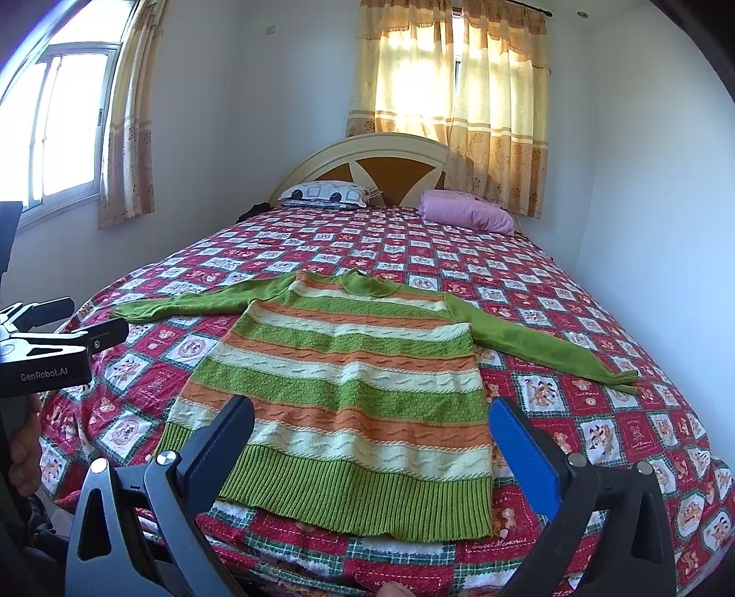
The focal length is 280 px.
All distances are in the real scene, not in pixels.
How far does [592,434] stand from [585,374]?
13.6 cm

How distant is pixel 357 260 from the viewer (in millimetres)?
811

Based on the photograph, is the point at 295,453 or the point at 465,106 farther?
the point at 465,106

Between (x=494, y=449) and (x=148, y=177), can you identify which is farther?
(x=148, y=177)

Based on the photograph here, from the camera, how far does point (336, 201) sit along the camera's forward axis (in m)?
1.592

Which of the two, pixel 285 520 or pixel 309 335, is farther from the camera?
pixel 309 335

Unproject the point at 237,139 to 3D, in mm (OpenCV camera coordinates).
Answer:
(-1060, -1453, 1794)

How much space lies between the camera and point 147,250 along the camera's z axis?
128.8cm

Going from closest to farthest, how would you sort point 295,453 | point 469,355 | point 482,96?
point 295,453 < point 469,355 < point 482,96

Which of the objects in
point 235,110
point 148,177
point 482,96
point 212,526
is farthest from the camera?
point 235,110

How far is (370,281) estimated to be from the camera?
62.7 centimetres

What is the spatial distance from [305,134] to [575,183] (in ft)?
7.124

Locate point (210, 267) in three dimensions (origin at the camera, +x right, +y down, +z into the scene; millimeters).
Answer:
(-449, -144, 712)

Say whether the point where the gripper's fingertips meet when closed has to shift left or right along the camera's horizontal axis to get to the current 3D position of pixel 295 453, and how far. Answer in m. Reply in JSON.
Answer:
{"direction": "left", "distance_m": 0.079}

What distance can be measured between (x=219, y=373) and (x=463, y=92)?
215.2 centimetres

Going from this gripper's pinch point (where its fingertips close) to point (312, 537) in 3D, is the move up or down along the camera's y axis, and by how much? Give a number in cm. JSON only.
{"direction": "down", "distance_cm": 16.2}

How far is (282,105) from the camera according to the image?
1663 mm

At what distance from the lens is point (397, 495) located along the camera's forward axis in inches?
9.36

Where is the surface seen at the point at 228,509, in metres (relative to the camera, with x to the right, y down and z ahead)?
(-0.134, 0.184, 0.201)

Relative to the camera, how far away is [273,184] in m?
1.951

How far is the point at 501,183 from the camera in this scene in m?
1.695

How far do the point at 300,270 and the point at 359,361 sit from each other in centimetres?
34.8

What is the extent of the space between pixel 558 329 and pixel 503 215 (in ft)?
3.715

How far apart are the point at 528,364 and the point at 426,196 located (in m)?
1.450

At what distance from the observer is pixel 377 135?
168.3 cm

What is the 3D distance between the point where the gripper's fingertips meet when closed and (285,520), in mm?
188

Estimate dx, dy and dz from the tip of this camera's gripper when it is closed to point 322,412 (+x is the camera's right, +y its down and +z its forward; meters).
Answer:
(-0.056, 0.077, 0.194)
